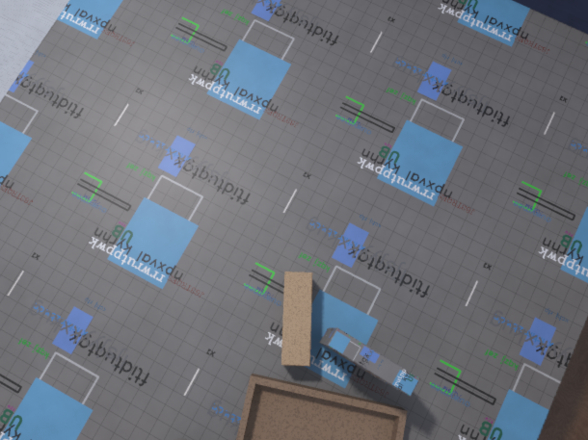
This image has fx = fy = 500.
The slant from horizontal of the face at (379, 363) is 0 degrees.
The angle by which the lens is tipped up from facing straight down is 12 degrees.
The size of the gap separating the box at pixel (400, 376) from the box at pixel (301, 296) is 1.2 cm.
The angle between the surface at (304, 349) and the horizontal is 0 degrees.
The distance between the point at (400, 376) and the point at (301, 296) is 14.1 cm.
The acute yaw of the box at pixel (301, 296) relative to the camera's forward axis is 2 degrees.
